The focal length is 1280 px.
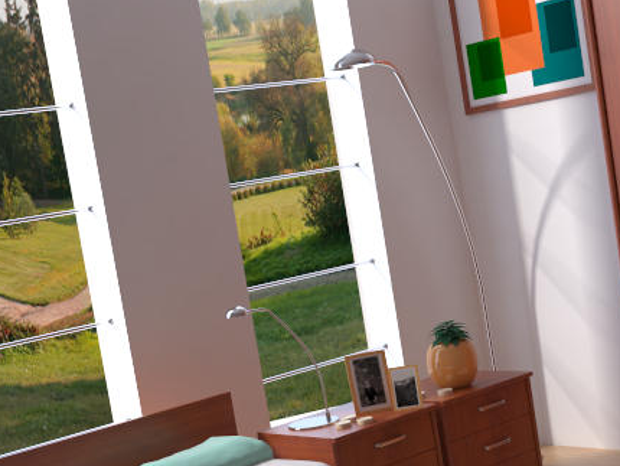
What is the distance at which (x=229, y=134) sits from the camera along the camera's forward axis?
6616 mm

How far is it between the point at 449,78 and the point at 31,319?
2372 mm

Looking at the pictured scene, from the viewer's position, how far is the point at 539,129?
4.84 m

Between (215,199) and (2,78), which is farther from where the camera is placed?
(2,78)

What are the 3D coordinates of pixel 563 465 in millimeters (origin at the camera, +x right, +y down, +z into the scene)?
(932, 855, 4684)

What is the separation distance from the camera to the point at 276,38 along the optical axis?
22.0 ft

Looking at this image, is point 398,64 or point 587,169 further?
point 398,64

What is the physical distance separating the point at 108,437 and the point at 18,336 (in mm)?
2458

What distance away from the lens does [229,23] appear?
6629mm

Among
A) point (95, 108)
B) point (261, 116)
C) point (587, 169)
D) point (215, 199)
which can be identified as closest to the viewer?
point (95, 108)

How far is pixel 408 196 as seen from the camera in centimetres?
500

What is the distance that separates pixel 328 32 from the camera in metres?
4.96

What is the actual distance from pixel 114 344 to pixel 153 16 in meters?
1.09

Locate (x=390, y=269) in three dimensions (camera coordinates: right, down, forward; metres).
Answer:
(0.31, 0.14, 4.90)

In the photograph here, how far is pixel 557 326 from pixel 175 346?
1551 mm

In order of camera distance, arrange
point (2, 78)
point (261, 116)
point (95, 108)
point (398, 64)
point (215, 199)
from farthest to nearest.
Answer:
point (261, 116), point (2, 78), point (398, 64), point (215, 199), point (95, 108)

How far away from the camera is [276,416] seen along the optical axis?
6.68 metres

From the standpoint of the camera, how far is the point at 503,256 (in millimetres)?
5071

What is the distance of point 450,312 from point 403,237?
1.27 feet

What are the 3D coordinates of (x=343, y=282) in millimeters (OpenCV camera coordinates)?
(180, 263, 6813)

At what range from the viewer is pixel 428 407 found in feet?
13.1

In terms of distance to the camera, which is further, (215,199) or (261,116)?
(261,116)

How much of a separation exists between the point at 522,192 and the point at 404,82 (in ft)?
2.28
